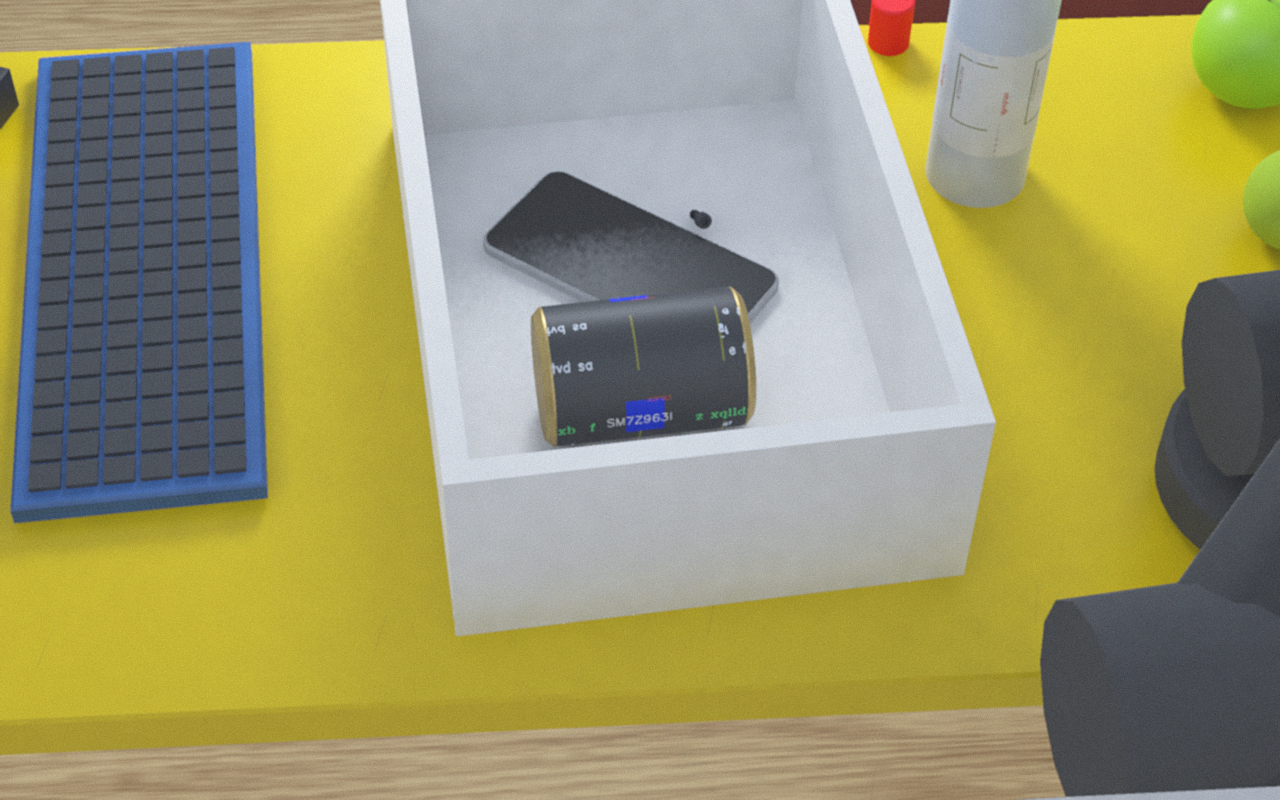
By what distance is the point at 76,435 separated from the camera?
1152 millimetres

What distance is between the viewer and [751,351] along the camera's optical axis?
1130 mm

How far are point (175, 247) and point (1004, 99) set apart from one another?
476 mm

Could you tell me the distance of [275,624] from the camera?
1096 mm

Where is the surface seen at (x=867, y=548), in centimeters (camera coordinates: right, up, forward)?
(11.3, -7.4, 109.1)

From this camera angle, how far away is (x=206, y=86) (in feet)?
4.394

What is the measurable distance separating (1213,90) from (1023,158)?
0.485 ft

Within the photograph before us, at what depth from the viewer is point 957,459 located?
1048 mm

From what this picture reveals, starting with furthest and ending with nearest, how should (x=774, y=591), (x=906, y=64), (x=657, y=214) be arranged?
(x=906, y=64), (x=657, y=214), (x=774, y=591)

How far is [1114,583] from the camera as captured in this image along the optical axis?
1119 millimetres

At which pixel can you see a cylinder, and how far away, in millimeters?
(890, 26), 1368 millimeters

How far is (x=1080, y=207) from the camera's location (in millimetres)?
1300

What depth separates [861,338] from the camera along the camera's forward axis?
1.224 metres

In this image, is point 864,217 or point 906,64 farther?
point 906,64

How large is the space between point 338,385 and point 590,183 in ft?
0.684

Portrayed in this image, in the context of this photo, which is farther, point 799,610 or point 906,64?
point 906,64

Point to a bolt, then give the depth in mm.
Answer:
(700, 219), 1262 mm

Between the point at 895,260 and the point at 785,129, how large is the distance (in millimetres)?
224

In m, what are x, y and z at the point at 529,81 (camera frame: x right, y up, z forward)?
(-0.066, 0.190, 1.311)
